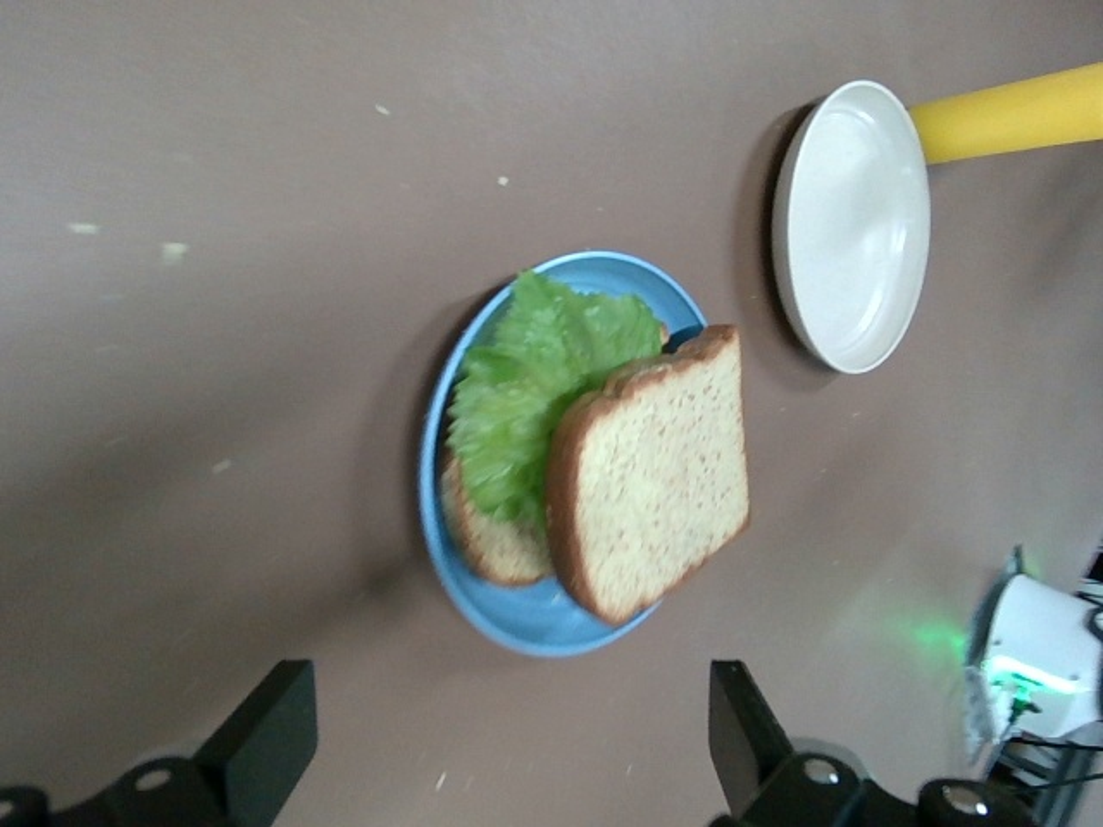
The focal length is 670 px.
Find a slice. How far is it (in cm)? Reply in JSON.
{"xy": [648, 498], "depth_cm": 30.6}
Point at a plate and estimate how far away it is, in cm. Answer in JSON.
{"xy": [852, 211], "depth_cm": 49.6}
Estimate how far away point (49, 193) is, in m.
0.206
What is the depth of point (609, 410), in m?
0.280
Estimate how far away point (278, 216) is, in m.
0.249
